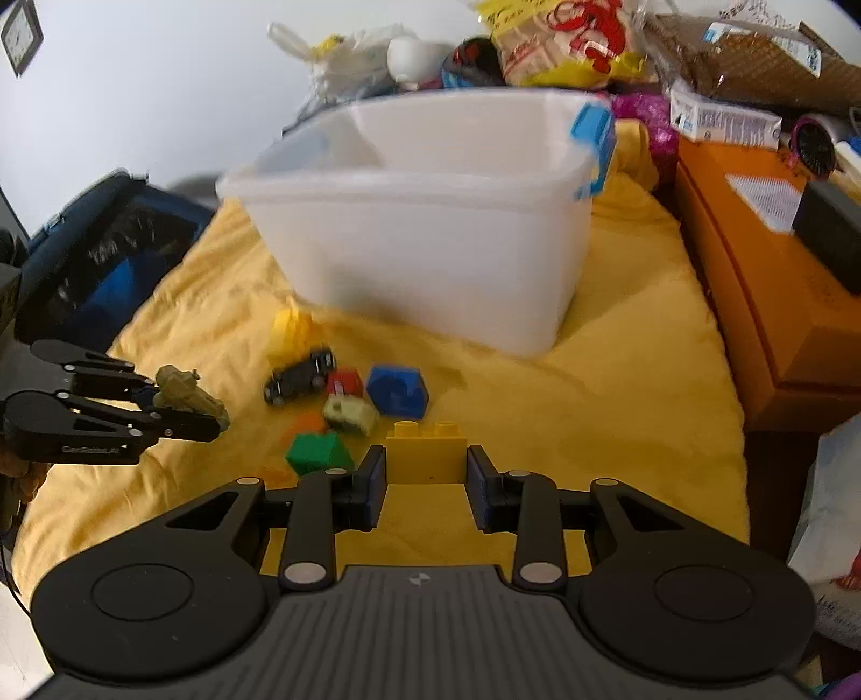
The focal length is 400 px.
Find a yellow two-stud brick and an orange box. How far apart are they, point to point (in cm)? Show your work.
Yellow two-stud brick: pixel (425, 449), depth ≈ 13.7 cm
Orange box: pixel (763, 280), depth ≈ 18.7 cm
Offset across the image ≈ 23.3 cm
Depth offset = 18.7 - 13.7 = 5.0 cm
Distance = √(offset across the image² + depth offset²) = √(23.3² + 5.0²) = 23.8 cm
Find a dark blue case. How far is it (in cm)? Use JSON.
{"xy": [108, 252], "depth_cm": 56.7}
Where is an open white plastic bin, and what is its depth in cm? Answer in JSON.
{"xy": [430, 237], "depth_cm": 22.1}
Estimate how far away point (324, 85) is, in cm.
53.4
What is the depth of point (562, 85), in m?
0.421
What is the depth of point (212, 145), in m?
0.832
